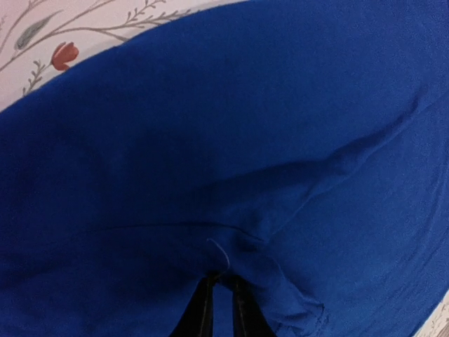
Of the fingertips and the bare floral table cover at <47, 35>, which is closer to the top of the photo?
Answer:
the bare floral table cover at <47, 35>
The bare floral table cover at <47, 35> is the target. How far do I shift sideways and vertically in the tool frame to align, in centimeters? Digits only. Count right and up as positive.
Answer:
(-9.0, +11.0)
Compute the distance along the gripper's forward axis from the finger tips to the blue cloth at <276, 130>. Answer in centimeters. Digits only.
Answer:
4.5
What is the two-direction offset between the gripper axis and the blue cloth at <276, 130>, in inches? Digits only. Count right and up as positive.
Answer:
(+1.0, +2.1)
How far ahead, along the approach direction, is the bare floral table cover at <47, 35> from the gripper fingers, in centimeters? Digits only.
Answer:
4.5
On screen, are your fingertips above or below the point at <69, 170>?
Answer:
below
